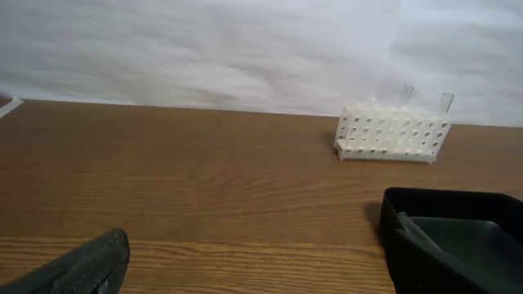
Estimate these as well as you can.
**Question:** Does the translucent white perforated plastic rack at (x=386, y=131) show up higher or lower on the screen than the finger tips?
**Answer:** higher

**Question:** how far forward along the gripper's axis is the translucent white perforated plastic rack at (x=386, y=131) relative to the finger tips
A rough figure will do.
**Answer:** 14 inches

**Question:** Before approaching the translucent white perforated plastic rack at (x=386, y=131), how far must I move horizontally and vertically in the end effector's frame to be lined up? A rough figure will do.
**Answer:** right by 8 inches, then down by 4 inches

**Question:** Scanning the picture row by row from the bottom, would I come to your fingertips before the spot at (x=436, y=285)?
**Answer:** no

